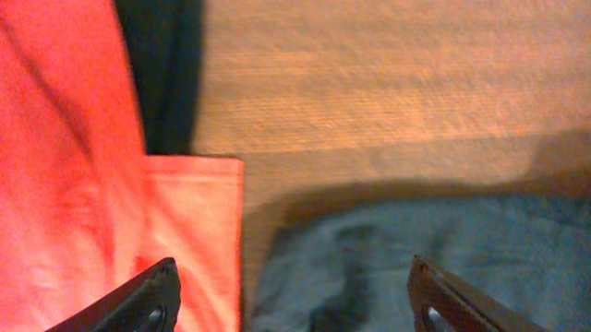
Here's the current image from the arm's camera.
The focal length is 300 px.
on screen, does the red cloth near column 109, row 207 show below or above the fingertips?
above
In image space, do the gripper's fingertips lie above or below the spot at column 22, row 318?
above
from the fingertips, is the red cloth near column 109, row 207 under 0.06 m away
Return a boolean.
false
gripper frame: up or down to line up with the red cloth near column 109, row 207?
down
